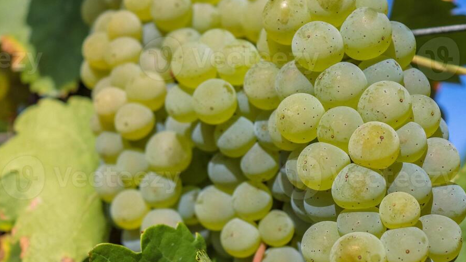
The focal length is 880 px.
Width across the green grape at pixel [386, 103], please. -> Something like 1.4 cm.
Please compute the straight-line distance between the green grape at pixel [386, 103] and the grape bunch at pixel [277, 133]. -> Roughly 3.4 cm.
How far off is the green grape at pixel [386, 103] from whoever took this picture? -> It's 24.3 cm away.
